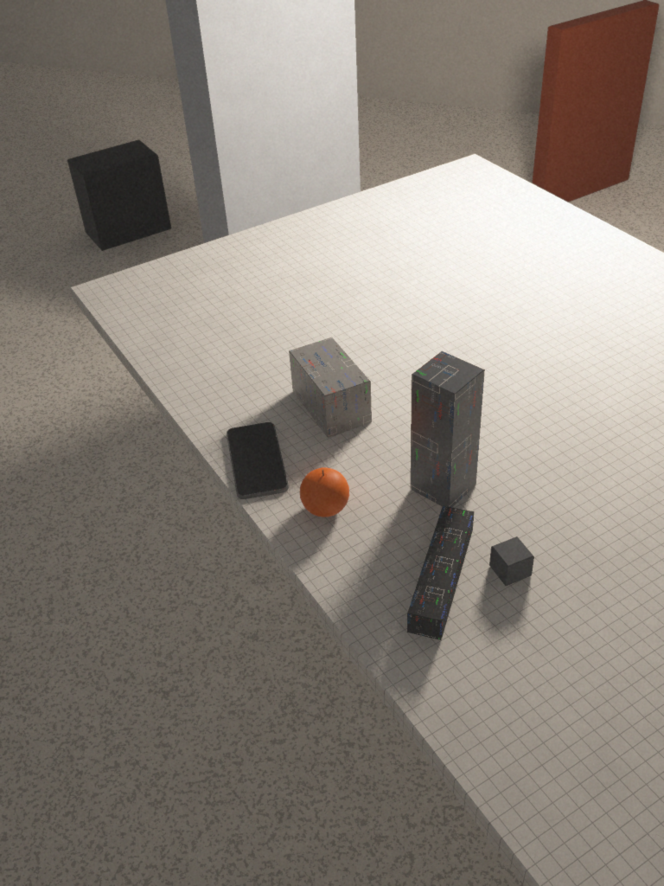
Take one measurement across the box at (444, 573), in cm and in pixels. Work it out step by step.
Actual size ≈ 4.4 cm
Edge pixels: (423, 567), (458, 577)
Size in pixels = √((458 − 423)² + (577 − 567)²) = 36 px
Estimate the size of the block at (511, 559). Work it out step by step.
Actual size ≈ 5.5 cm
Edge pixels: (492, 568), (531, 552)
Size in pixels = √((531 − 492)² + (568 − 552)²) = 42 px
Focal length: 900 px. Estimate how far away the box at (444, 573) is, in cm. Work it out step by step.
Depth = focal length × actual size ÷ size in pixels = 900 × 4.4 ÷ 36 = 110.0 cm
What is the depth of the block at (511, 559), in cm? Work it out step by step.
Depth = focal length × actual size ÷ size in pixels = 900 × 5.5 ÷ 42 = 117.9 cm
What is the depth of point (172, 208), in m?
3.36
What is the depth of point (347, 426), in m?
1.37
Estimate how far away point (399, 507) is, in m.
1.25
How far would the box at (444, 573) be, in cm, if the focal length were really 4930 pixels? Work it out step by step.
Depth = focal length × actual size ÷ size in pixels = 4930 × 4.4 ÷ 36 = 602.6 cm
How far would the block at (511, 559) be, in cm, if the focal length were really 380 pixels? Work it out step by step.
Depth = focal length × actual size ÷ size in pixels = 380 × 5.5 ÷ 42 = 49.8 cm
